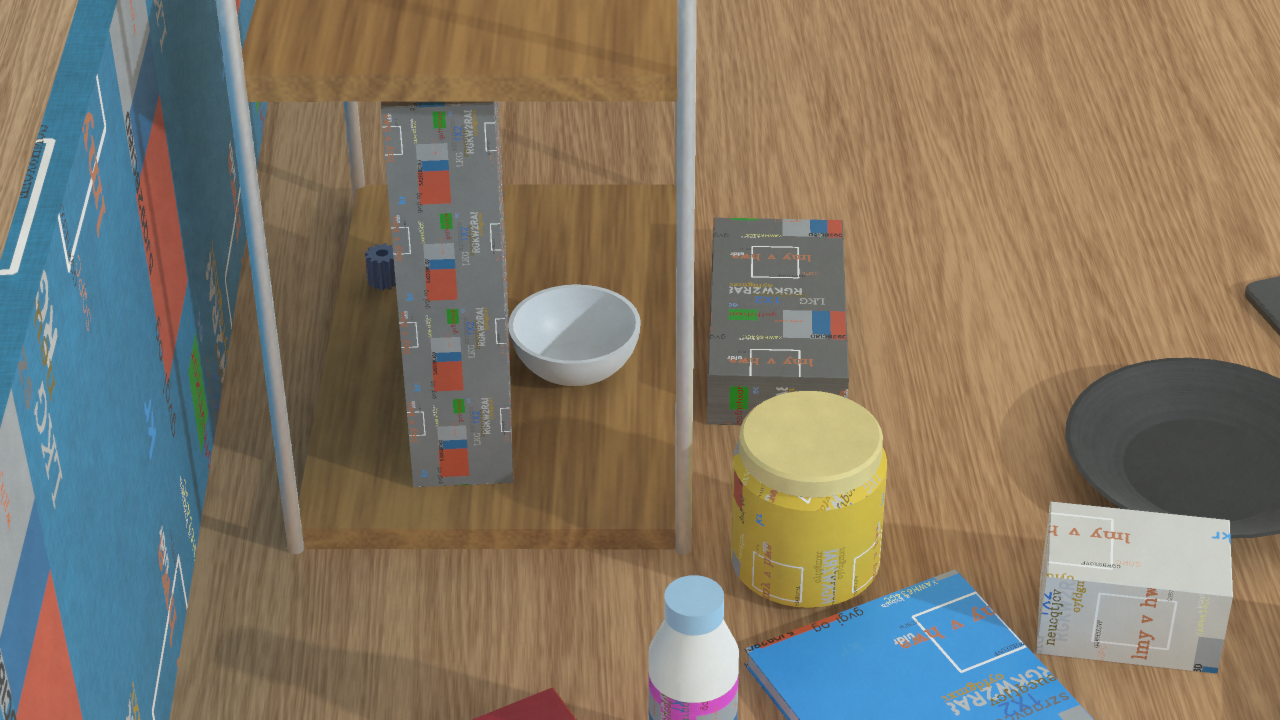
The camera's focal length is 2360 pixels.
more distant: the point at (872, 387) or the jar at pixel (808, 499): the point at (872, 387)
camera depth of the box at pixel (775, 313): 1.5m
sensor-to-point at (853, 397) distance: 1.5m
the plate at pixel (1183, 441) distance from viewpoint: 1.5m
